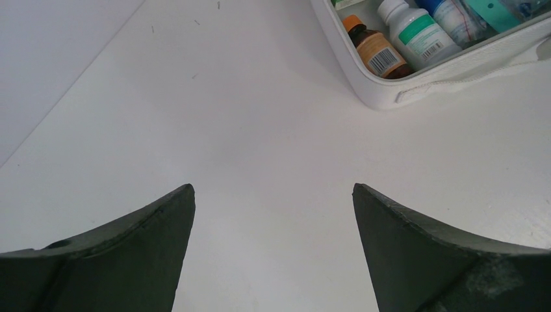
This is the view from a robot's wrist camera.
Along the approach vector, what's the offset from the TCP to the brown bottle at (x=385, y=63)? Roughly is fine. Roughly 19 cm.
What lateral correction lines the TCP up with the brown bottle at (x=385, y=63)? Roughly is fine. 12 cm right.
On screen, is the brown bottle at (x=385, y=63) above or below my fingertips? Above.
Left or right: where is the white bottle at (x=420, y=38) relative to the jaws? Right.
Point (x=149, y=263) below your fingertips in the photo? Yes.
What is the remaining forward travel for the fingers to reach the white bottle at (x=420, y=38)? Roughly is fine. Roughly 20 cm.
